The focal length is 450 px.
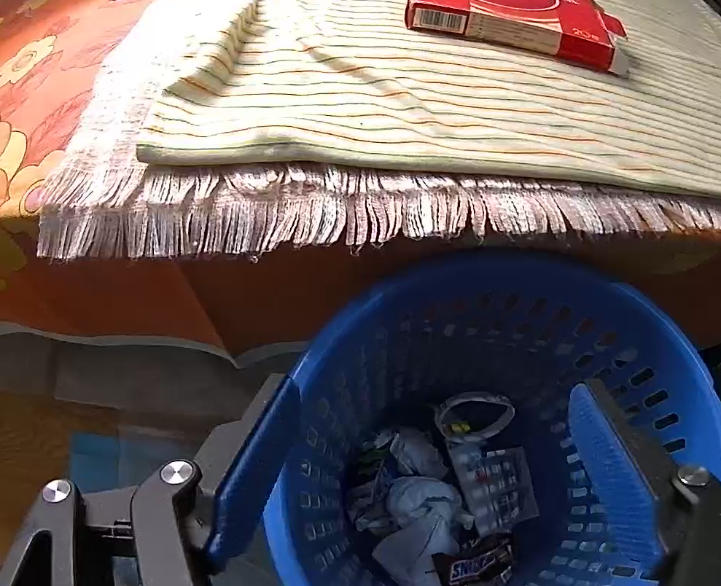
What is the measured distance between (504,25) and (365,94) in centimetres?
10.2

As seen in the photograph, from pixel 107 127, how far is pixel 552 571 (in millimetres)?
440

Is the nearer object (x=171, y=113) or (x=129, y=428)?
(x=171, y=113)

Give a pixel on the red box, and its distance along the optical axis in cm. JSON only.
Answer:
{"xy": [513, 18], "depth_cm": 22.3}

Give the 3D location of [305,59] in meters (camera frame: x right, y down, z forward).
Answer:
(-0.034, -0.128, 0.225)

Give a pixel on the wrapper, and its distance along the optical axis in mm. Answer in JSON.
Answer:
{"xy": [477, 568], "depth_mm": 326}

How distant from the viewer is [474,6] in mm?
226

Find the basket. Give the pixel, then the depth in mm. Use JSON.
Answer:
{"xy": [684, 375], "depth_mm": 208}

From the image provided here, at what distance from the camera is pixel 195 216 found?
0.608 feet

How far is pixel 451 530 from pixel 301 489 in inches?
8.36

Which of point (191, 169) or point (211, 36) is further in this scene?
point (211, 36)

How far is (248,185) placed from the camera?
186mm

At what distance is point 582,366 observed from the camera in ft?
0.944

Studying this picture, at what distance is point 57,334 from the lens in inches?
12.91

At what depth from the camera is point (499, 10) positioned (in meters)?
0.226

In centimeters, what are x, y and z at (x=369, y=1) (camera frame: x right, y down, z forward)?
(-0.1, -19.4, 25.7)

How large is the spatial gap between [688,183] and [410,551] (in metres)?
0.346

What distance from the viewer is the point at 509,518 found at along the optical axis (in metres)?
0.377

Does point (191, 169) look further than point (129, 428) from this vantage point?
No

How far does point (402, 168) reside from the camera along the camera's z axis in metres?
0.191
